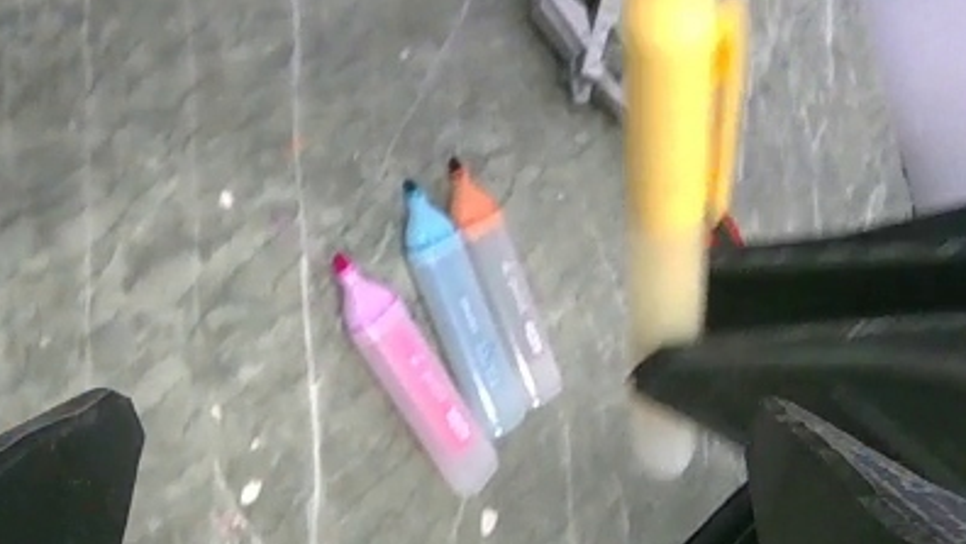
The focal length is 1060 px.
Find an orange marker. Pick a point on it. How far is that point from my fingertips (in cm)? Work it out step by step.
Where the fingertips would meet: at (439, 416), depth ≈ 14.9 cm
Orange marker: at (474, 211), depth ≈ 40.1 cm
Ahead = object depth − fingertip depth = 40.1 − 14.9 = 25.2 cm
Right of the fingertips ≈ 0.3 cm
Down from the fingertips ≈ -4.8 cm
Total distance = √(ahead² + right² + down²) = √(25.2² + 0.3² + (-4.8)²) = 25.7 cm
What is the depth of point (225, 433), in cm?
33.5
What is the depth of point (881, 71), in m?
0.680
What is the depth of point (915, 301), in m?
0.214
